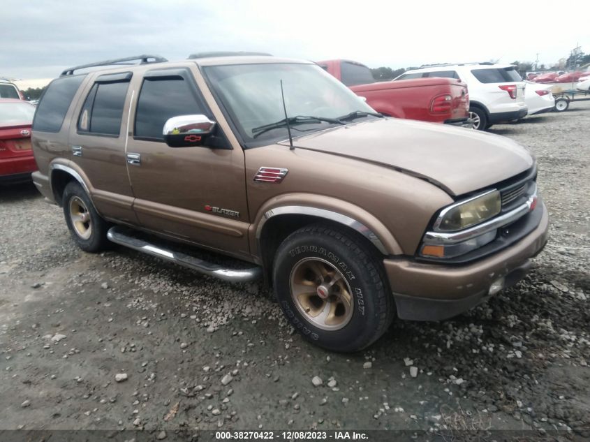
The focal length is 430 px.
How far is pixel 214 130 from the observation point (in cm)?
288

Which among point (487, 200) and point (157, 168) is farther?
point (157, 168)

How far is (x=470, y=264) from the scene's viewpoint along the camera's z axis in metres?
2.20

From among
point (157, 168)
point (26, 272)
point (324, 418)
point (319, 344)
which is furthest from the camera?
point (26, 272)

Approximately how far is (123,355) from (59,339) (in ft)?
2.02

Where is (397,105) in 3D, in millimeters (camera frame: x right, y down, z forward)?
(1729, -1952, 7160)

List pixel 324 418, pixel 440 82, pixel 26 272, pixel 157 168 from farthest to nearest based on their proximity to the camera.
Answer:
1. pixel 440 82
2. pixel 26 272
3. pixel 157 168
4. pixel 324 418

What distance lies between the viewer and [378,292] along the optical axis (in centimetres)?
236

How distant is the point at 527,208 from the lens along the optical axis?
261cm

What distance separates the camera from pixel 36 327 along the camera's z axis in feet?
10.8

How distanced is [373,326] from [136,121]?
8.36ft

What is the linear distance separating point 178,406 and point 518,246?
6.94ft

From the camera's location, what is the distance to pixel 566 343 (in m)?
2.57

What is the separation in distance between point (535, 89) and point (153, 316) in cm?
1307

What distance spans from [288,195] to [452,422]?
4.92 feet

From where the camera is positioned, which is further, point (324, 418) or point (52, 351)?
point (52, 351)

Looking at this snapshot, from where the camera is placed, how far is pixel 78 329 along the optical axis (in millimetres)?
3221

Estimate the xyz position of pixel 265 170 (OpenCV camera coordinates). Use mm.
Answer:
(-185, -317, 2682)

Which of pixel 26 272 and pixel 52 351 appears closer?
pixel 52 351

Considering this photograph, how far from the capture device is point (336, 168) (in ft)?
7.97

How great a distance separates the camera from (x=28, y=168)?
6.89 meters

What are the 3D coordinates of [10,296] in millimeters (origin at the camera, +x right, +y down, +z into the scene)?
(-2550, 677, 3814)

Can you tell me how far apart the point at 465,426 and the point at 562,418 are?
0.47m
